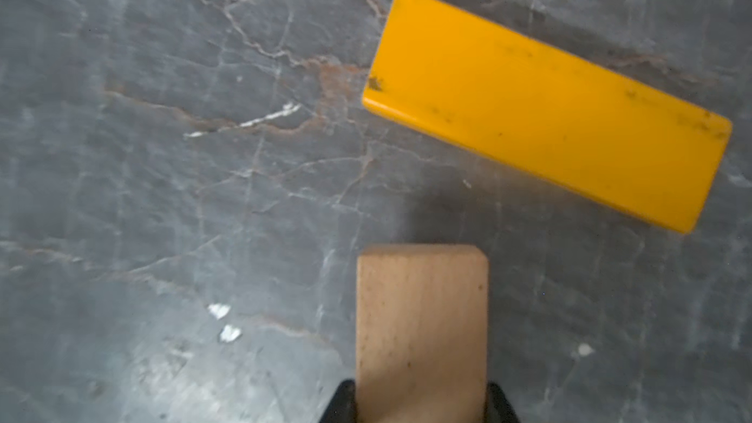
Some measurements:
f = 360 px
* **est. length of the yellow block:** 8.7 cm
